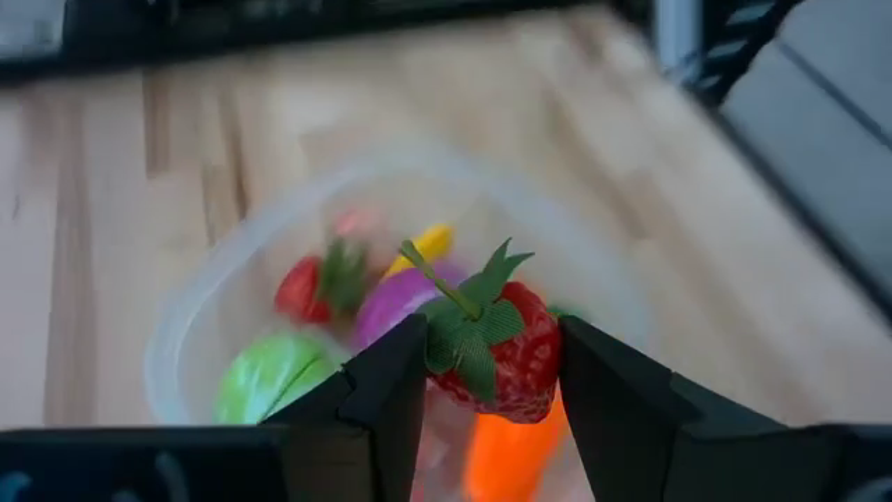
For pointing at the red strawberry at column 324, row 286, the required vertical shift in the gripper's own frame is down.
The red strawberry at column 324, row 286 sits 21.1 cm from the camera.
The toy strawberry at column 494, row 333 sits 9.7 cm from the camera.
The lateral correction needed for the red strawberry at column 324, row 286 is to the left.
